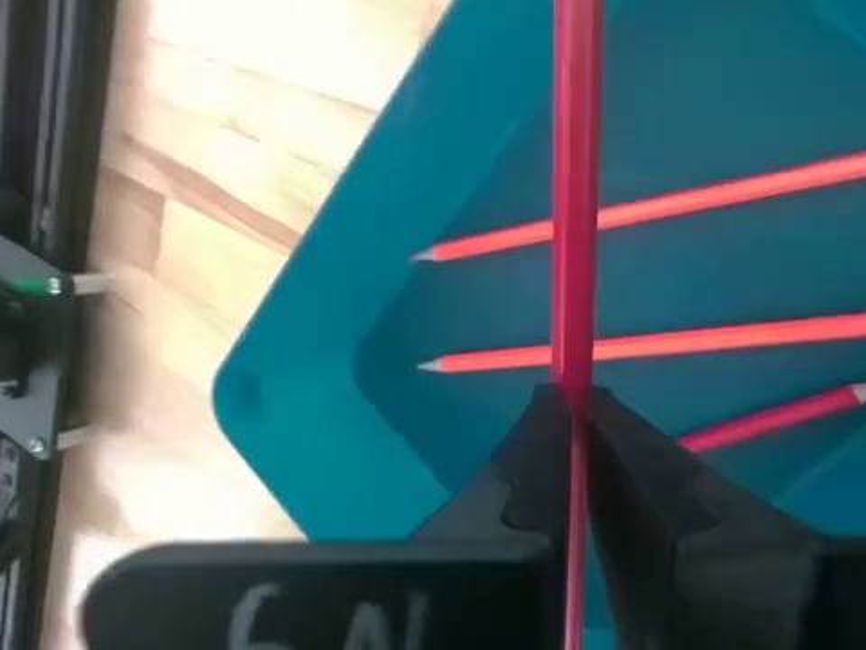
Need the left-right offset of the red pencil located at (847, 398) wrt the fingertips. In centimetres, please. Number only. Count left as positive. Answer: -10
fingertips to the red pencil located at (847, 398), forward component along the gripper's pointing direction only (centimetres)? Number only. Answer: 8
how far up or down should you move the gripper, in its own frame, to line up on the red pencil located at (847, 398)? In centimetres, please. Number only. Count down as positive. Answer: 4
